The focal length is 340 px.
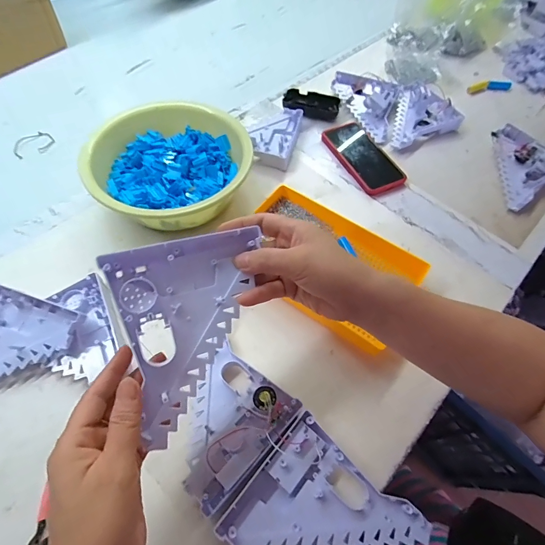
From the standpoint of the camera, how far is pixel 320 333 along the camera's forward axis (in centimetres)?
42.8

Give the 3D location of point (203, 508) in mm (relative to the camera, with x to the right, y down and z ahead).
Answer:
(-65, 221, 319)

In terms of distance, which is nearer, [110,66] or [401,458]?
[401,458]

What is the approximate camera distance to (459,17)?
74.5 cm

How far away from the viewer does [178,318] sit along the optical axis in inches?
11.40

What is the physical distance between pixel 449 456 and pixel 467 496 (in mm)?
161

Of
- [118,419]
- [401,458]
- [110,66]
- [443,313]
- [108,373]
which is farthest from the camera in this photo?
[110,66]

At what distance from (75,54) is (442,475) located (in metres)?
1.40

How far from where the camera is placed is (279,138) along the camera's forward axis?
585 mm

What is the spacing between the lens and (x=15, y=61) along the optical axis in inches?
27.31

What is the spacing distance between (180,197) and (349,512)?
1.461 feet

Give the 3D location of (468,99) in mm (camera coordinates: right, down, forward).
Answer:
(409, -362, 710)

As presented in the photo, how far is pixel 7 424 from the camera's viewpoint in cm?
36.8

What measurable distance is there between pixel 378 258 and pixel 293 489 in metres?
0.31

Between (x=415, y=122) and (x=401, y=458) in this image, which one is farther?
(x=415, y=122)

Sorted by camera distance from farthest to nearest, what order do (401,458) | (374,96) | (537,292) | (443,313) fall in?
(537,292), (374,96), (401,458), (443,313)

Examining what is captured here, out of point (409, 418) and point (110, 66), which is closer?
point (409, 418)

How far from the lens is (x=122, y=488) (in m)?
0.22

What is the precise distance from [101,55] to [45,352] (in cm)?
68.8

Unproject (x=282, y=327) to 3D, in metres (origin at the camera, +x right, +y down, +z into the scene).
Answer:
(0.013, 0.070, 0.434)

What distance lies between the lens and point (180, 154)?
0.54 m

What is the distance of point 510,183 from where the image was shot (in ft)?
1.90

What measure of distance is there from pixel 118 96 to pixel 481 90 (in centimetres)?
76.1
